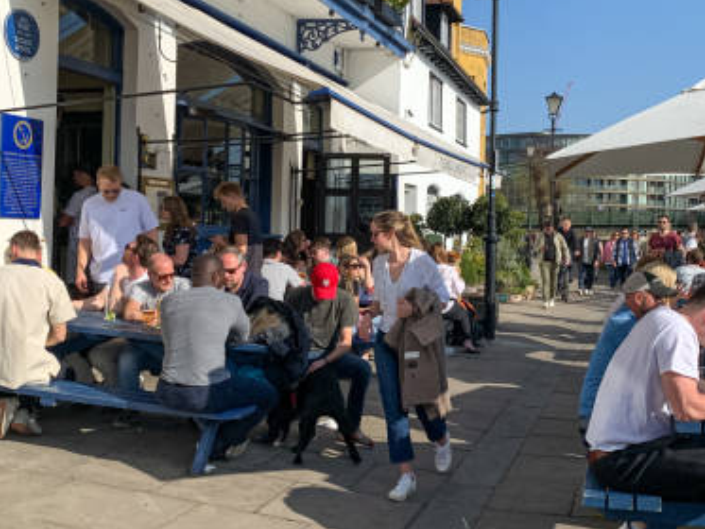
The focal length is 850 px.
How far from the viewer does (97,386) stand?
6.10 metres

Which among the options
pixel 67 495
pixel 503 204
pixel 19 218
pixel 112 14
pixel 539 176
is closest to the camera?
pixel 67 495

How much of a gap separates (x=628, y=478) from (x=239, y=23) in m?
8.66

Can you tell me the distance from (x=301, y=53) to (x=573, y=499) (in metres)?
10.2

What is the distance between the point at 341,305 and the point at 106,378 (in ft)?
6.23

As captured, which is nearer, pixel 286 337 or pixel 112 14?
pixel 286 337

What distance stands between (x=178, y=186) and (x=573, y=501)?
724cm

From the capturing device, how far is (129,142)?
9321 millimetres

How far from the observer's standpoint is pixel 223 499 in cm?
481

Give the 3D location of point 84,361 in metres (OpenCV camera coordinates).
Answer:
(-2.09, 0.75, 6.69)

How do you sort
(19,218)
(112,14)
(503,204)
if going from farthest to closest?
(503,204) → (112,14) → (19,218)

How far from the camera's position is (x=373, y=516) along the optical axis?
468 centimetres

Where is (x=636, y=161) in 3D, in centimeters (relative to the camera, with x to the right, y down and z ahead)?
(284, -103, 837)

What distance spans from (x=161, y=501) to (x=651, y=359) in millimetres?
2734

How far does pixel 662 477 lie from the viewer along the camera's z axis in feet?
11.8

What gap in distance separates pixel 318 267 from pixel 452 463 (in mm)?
1650

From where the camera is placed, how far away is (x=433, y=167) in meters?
12.3

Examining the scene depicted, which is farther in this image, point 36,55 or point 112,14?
point 112,14

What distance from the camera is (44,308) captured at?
584 cm

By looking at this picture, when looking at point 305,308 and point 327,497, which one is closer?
point 327,497

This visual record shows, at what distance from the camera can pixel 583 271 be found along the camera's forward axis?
23614mm

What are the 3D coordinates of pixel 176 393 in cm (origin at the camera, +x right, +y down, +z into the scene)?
(-107, 79, 523)

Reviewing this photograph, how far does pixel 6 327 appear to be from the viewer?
5.73 meters
